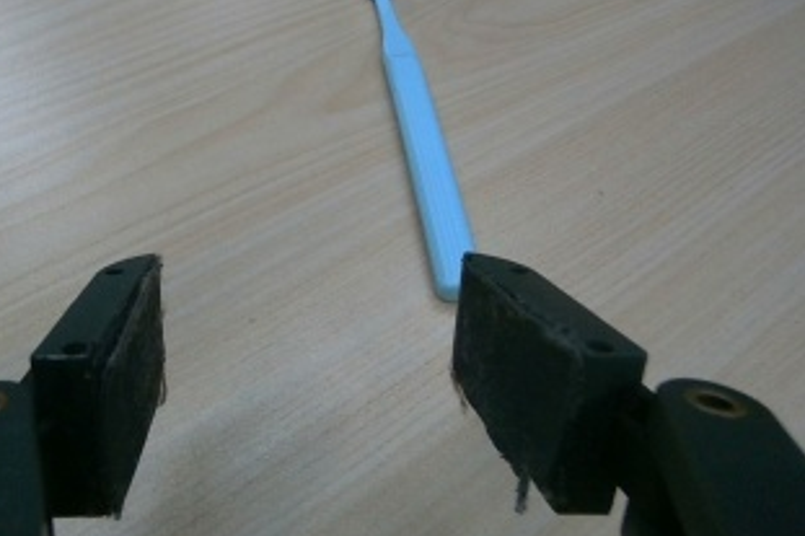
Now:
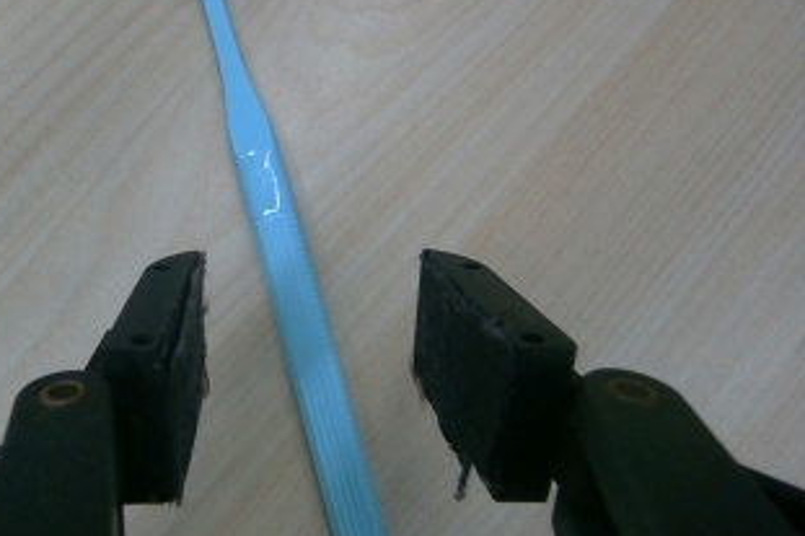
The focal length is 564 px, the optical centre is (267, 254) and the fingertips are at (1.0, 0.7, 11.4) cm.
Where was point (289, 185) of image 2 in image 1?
[424, 82]
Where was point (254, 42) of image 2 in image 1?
[406, 24]
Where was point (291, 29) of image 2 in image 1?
[432, 24]
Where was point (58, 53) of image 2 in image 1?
[272, 9]
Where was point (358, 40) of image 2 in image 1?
[479, 34]
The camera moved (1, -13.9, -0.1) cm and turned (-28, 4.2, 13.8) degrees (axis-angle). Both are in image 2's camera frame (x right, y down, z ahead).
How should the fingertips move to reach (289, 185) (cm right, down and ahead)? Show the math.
Same point in image 1: (424, 82)
Lens distortion: small
With the camera's turn undone = (424, 82) rotated by (28, -4.2, -13.8) degrees = (327, -344)
Shift in y = -344 - 185 = -529 px
Pixels from centre = -344 - 254 = -598 px
Depth = (focal length * move down - pixels from centre * move ahead) / shift = (564 * (-13.9) - (-598) * (-0.1)) / (-529) = (-7839.6 - 59.8) / (-529) = -7899.4 / (-529) = 14.9 cm
Right of the camera = (x - centre x) * depth / focal length = (289 - 267) * 14.9 / 564 = 0.6 cm
Down from the camera = (y - centre y) * depth / focal length = (185 - 254) * 14.9 / 564 = -1.8 cm
From the fingertips = (right, down, depth) - fingertips = (0.6, -1.8, 14.9) - (1.0, 0.7, 11.4) = (-0.4, -2.5, 3.5) cm
Between the fingers? no
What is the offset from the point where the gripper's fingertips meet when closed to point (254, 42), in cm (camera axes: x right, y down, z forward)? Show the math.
Same point in image 1: (406, 24)
Lens distortion: small
With the camera's turn undone = (406, 24) rotated by (28, -4.2, -13.8) degrees = (288, -452)
Shift in y = -452 - 42 = -494 px
Pixels from centre = -452 - 254 = -706 px
Depth = (focal length * move down - pixels from centre * move ahead) / shift = (564 * (-13.9) - (-706) * (-0.1)) / (-494) = (-7839.6 - 70.6) / (-494) = -7910.2 / (-494) = 16.0 cm
Right of the camera = (x - centre x) * depth / focal length = (254 - 267) * 16.0 / 564 = -0.4 cm
Down from the camera = (y - centre y) * depth / focal length = (42 - 254) * 16.0 / 564 = -6.0 cm
From the fingertips = (right, down, depth) - fingertips = (-0.4, -6.0, 16.0) - (1.0, 0.7, 11.4) = (-1.4, -6.7, 4.6) cm
Between the fingers? no
